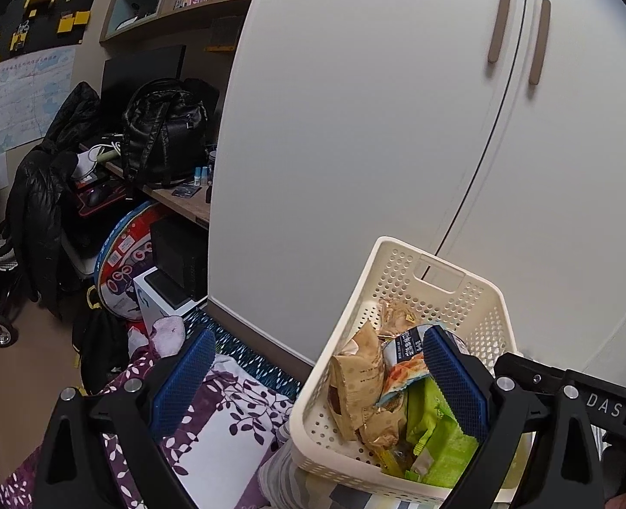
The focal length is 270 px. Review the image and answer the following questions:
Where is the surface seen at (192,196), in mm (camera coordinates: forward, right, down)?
(664, -328, -157)

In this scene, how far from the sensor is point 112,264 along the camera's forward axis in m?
0.669

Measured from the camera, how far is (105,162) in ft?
2.487

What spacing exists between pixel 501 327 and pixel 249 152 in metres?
0.474

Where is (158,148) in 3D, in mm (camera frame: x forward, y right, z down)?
(602, -424, -291)

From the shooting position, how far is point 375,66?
0.963 ft

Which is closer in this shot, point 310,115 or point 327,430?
point 327,430

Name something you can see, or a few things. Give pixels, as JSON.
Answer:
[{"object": "basket", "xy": [319, 387]}]

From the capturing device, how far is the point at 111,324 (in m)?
0.700

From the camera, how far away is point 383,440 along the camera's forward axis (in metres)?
0.190

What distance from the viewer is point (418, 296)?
34.9 cm

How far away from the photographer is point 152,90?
0.578 metres

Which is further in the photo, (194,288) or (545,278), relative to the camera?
(194,288)

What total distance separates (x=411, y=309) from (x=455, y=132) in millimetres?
254

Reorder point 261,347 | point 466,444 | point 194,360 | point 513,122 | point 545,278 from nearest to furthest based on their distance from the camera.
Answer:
point 194,360 < point 466,444 < point 513,122 < point 545,278 < point 261,347

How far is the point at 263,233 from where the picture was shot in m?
0.506

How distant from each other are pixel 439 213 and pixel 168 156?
67.6cm

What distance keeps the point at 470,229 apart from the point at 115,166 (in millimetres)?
1063
